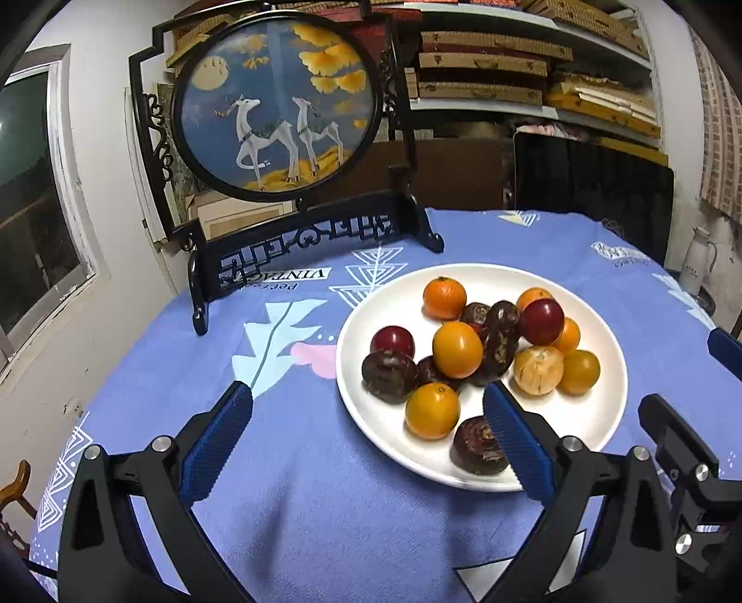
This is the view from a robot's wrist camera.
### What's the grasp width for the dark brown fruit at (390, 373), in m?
0.039 m

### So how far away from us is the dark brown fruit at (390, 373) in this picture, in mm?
194 mm

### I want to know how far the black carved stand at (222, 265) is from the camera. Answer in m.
0.384 m

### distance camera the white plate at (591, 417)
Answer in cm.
15.3 cm

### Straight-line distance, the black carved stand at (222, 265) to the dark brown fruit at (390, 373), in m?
0.317 m

